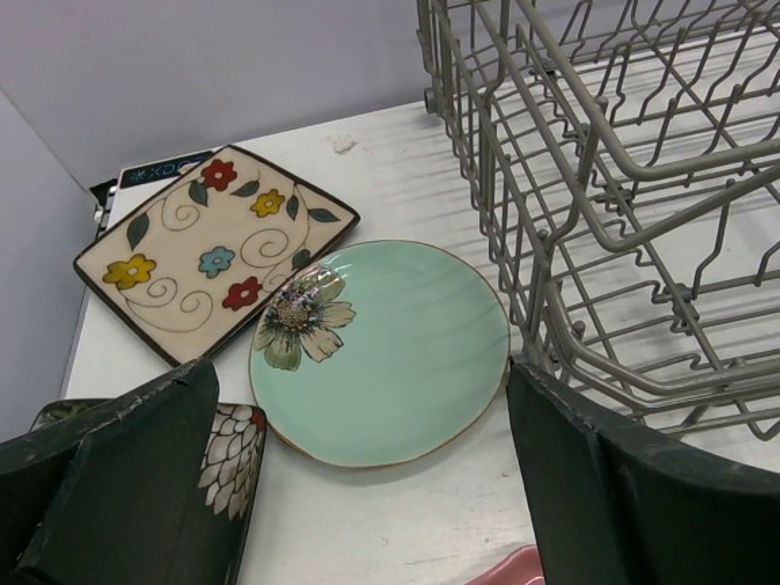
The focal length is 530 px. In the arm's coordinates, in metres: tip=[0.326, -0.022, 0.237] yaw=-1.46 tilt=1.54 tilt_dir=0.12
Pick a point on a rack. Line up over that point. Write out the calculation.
Rack: at (700, 271)
Where the gripper would land: (425, 561)
Gap right in the picture ≈ 0.215 m
Gap up in the picture ≈ 0.184 m
Picture right, in the arm's axes = (cos(yaw), sin(yaw)) = (cos(-1.46), sin(-1.46)) = (0.111, -0.994)
Picture up, in the arm's axes = (-sin(yaw), cos(yaw)) = (0.994, 0.111)
Move = gap right · picture right + gap up · picture up = 0.215 · (0.111, -0.994) + 0.184 · (0.994, 0.111) = (0.207, -0.193) m
New position = tip + move = (0.326, -0.022) + (0.207, -0.193) = (0.533, -0.215) m
Length of the move = √(0.207² + (-0.193)²) = 0.283 m
Lined up before the move (within 0.02 m)? 0.283 ≥ 0.02, so no
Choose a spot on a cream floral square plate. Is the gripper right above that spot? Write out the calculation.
Cream floral square plate: at (188, 268)
Where the gripper would land: (425, 561)
Gap right in the picture ≈ -0.210 m
Gap up in the picture ≈ 0.259 m
Picture right, in the arm's axes = (cos(yaw), sin(yaw)) = (cos(-1.46), sin(-1.46)) = (0.111, -0.994)
Picture up, in the arm's axes = (-sin(yaw), cos(yaw)) = (0.994, 0.111)
Move = gap right · picture right + gap up · picture up = -0.210 · (0.111, -0.994) + 0.259 · (0.994, 0.111) = (0.234, 0.237) m
New position = tip + move = (0.326, -0.022) + (0.234, 0.237) = (0.560, 0.215) m
Length of the move = √(0.234² + 0.237²) = 0.333 m
Lined up (within 0.02 m)? 0.333 ≥ 0.02, so no
